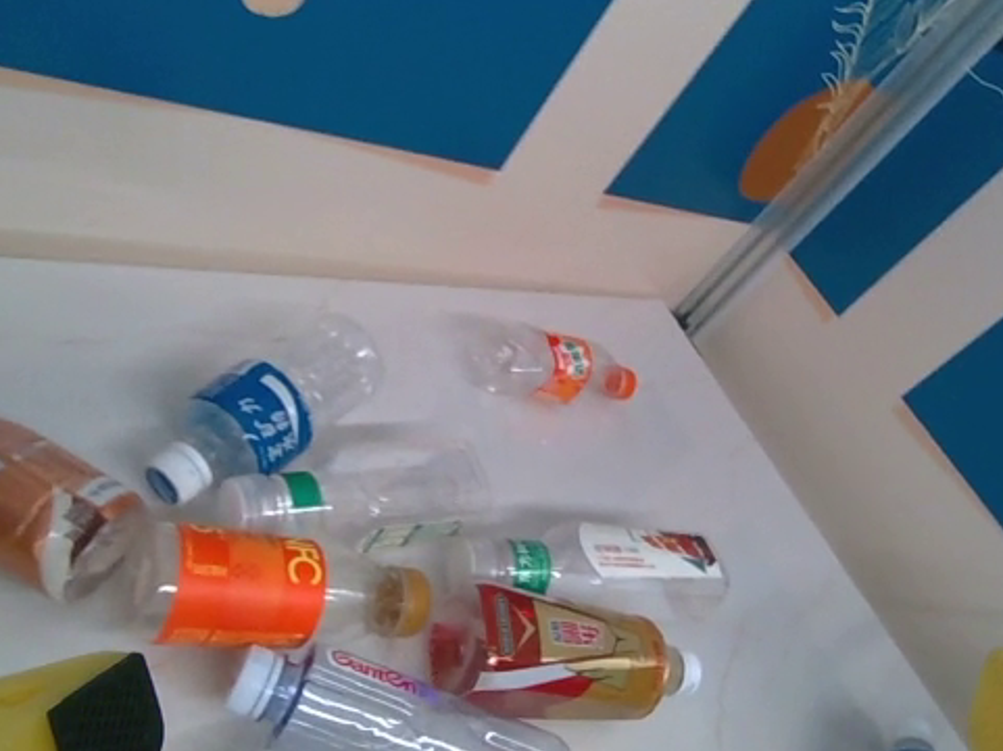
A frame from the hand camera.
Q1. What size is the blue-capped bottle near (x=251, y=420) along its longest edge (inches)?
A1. About 6.3 in, I think.

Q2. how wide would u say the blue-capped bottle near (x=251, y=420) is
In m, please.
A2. It's about 0.063 m across.

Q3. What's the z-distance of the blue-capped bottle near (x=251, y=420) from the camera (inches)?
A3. 18.0 in, roughly.

